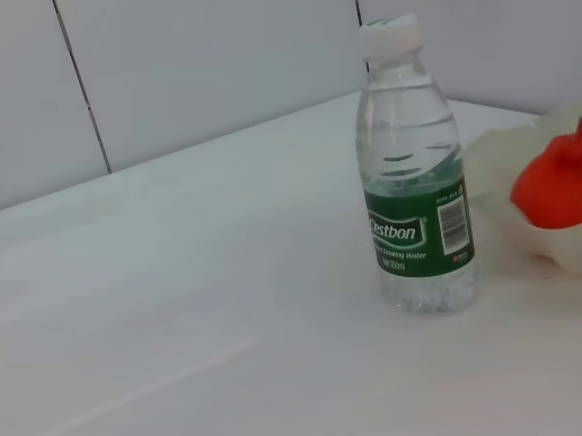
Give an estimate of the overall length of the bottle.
Roughly 17.6 cm.
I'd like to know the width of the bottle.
Roughly 5.7 cm.
